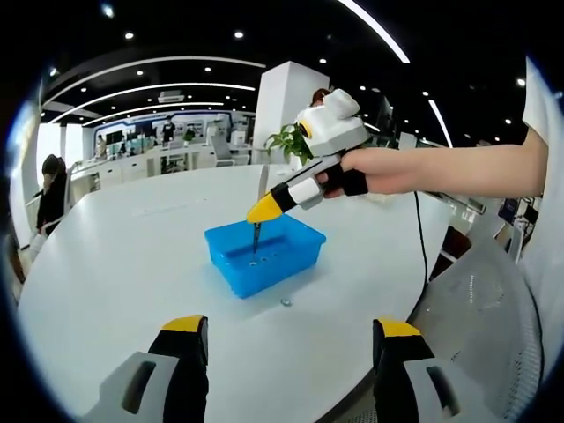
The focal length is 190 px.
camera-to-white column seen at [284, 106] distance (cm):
256.3
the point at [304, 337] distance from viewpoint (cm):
19.4
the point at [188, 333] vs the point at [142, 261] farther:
point at [142, 261]
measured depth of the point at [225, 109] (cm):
416.3
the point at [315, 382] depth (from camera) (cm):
14.3
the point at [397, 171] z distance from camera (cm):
18.3
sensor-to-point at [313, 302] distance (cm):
24.7
